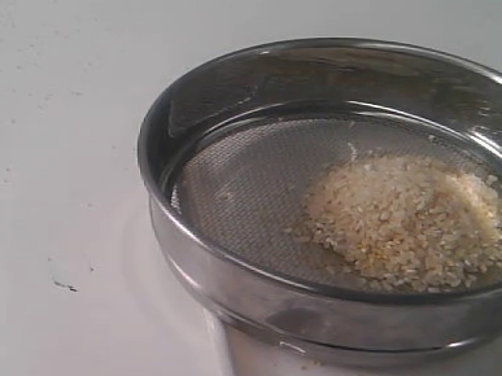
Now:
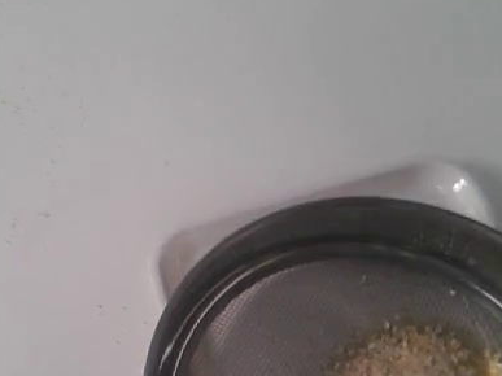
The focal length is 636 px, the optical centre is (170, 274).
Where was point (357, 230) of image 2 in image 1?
[347, 76]
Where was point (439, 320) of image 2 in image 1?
[417, 155]
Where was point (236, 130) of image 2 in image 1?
hidden
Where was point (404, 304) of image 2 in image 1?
[386, 144]
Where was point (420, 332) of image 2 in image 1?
[400, 157]
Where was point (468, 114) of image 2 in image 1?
[453, 51]
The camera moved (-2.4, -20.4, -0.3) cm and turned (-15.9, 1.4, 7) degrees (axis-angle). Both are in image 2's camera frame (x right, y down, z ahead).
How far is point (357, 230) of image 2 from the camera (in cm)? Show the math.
Match in image 1: (347, 76)
Lens distortion: small
With the camera's turn undone = (347, 76) rotated by (15.9, -1.4, -7) degrees = (314, -163)
Parallax in y = -163 − 230 = -393 px
Pixels from centre = -163 − 274 = -437 px
Depth = (focal length × move down − pixels from centre × move ahead) / parallax = (636 × (-20.4) − (-437) × (-0.3)) / (-393) = (-12974.4 − 131.1) / (-393) = -13105.5 / (-393) = 33.3 cm
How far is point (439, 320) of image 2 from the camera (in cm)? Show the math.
Match in image 1: (417, 155)
Lens distortion: small
With the camera's turn undone = (417, 155) rotated by (15.9, -1.4, -7) degrees = (395, -73)
Parallax in y = -73 − 320 = -393 px
Pixels from centre = -73 − 274 = -347 px
Depth = (focal length × move down − pixels from centre × move ahead) / parallax = (636 × (-20.4) − (-347) × (-0.3)) / (-393) = (-12974.4 − 104.1) / (-393) = -13078.5 / (-393) = 33.3 cm
